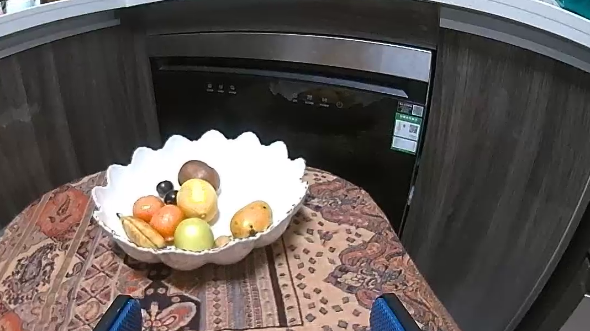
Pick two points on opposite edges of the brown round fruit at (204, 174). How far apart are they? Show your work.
Actual size ~ 6.0 cm
Edges: (179, 171), (219, 177)
Size in pixels = sqrt((219 - 179)**2 + (177 - 171)**2) = 40 px
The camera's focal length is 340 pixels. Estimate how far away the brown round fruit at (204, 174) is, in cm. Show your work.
Depth = focal length * actual size / size in pixels = 340 * 6.0 / 40 = 51.0 cm
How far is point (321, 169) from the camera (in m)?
0.636
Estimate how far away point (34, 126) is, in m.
0.558
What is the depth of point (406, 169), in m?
0.544
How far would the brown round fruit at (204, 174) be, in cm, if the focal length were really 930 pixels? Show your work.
Depth = focal length * actual size / size in pixels = 930 * 6.0 / 40 = 139.5 cm
